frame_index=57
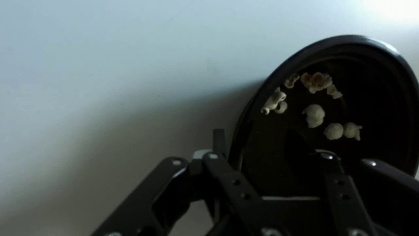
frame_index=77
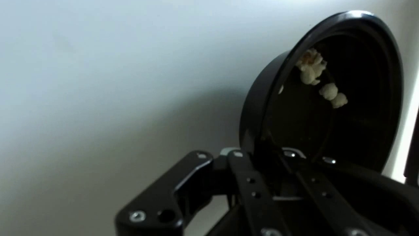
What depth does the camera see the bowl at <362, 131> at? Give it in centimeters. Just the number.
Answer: 22.2
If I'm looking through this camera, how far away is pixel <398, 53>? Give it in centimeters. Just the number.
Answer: 17.5
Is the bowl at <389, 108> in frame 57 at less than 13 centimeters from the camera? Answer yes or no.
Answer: no
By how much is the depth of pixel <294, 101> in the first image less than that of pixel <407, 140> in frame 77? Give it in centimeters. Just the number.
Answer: 25.0
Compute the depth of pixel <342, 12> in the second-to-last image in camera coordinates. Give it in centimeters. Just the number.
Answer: 21.1
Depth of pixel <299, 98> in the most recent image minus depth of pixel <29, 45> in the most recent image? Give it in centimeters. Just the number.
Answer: 6.0
